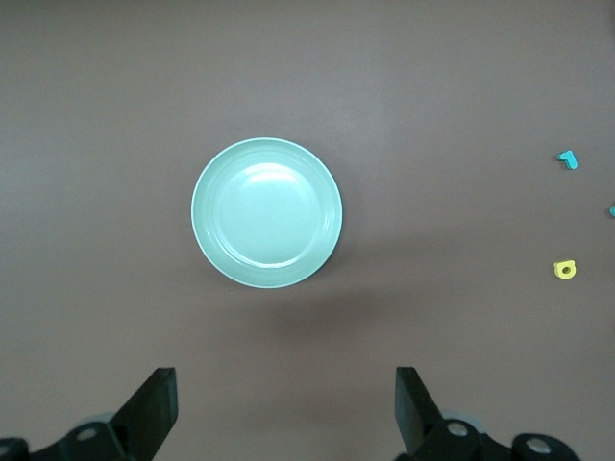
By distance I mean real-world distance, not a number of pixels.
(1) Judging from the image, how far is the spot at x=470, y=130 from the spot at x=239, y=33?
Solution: about 327mm
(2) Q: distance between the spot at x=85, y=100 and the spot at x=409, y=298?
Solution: about 518mm
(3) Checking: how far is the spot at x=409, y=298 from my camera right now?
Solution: about 520mm
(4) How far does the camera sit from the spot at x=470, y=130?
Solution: about 488mm
